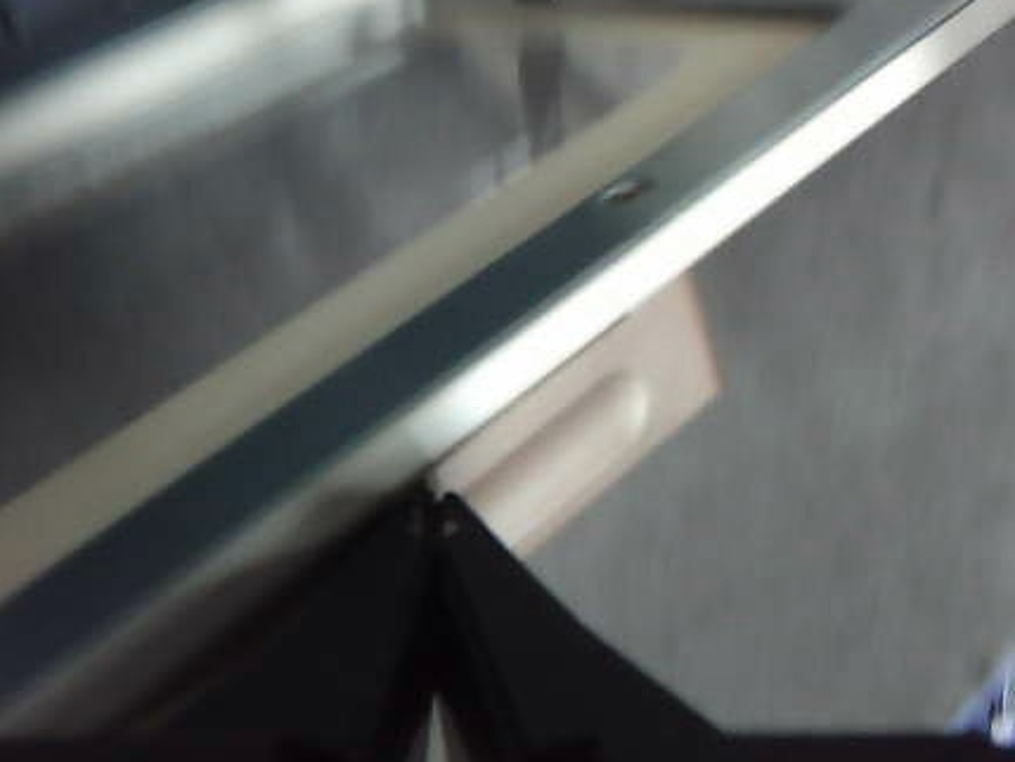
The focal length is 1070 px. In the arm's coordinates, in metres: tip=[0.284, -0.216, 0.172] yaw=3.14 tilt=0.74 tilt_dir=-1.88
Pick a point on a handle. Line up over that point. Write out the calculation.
Handle: pixel (580, 431)
Where the gripper would land: (264, 641)
Gap right in the image ≈ 0.026 m
Gap up in the image ≈ 0.022 m
Image right, in the arm's axes = (cos(yaw), sin(yaw)) = (cos(3.14), sin(3.14)) = (-1.000, 0.002)
Image up, in the arm's axes = (-sin(yaw), cos(yaw)) = (-0.002, -1.000)
Move = gap right · image right + gap up · image up = 0.026 · (-1.000, 0.002) + 0.022 · (-0.002, -1.000) = (-0.026, -0.022) m
Target = tip + move = (0.284, -0.216) + (-0.026, -0.022) = (0.258, -0.238) m
Length of the move = √((-0.026)² + (-0.022)²) = 0.034 m
Lined up before moving (within 0.02 m)? 0.034 ≥ 0.02, so no
